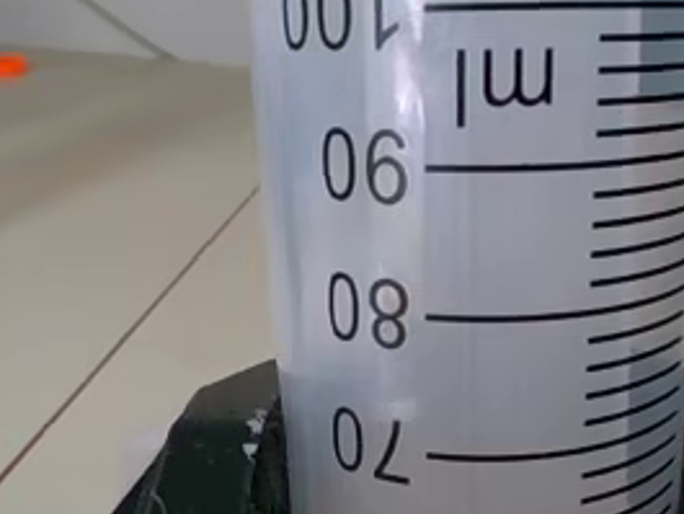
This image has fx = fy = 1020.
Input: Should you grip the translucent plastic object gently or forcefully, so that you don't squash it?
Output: Gently
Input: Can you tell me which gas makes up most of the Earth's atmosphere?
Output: Nitrogen makes up most of the Earth's atmosphere.
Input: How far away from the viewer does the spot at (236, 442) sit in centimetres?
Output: Estimated at 7.7 cm.
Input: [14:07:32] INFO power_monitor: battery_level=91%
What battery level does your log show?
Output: The log shows a battery level of 91%.
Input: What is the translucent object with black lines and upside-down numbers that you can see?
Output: It is a plastic container for measuring liquid, such as a large syringe.
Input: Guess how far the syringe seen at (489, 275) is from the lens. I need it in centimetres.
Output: About 6.9 cm from the camera.
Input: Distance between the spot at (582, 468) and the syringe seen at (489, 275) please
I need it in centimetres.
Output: Just about 1.7 cm.
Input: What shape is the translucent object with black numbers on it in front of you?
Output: It is shaped like a cylinder.
